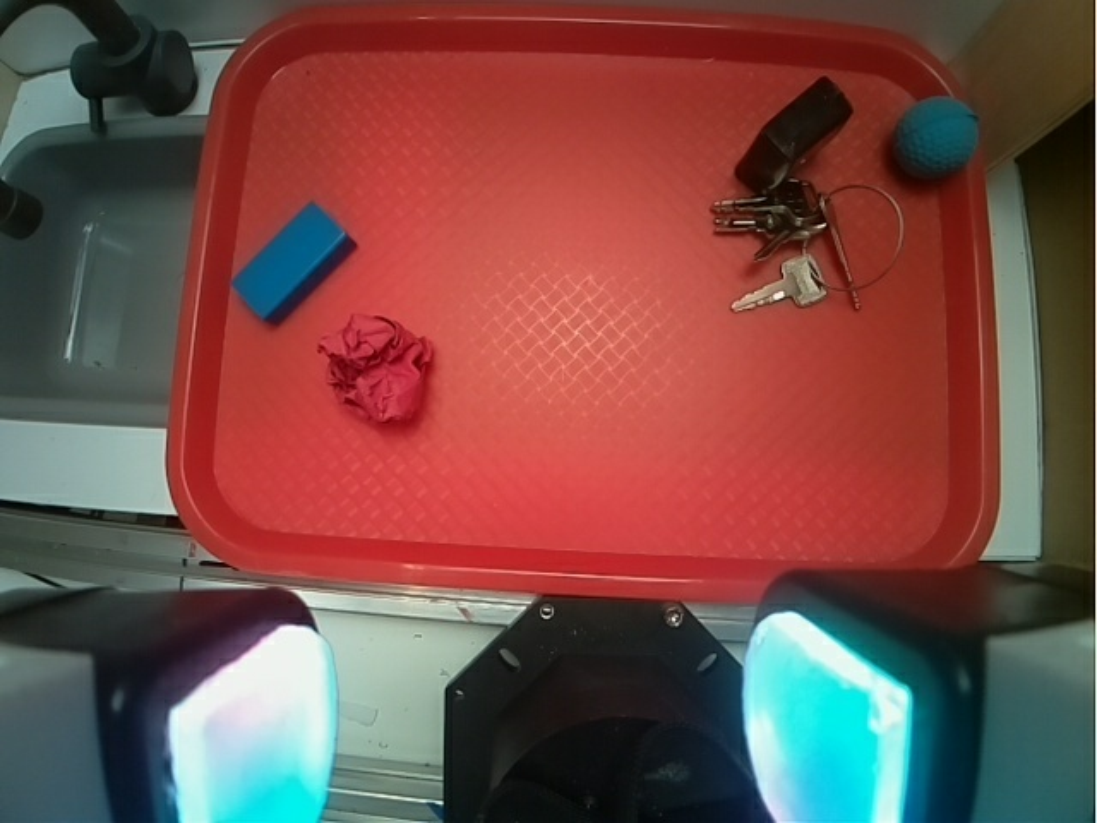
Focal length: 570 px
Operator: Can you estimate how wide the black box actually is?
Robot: 2.3 centimetres.
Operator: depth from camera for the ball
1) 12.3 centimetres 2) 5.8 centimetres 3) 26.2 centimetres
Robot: 3
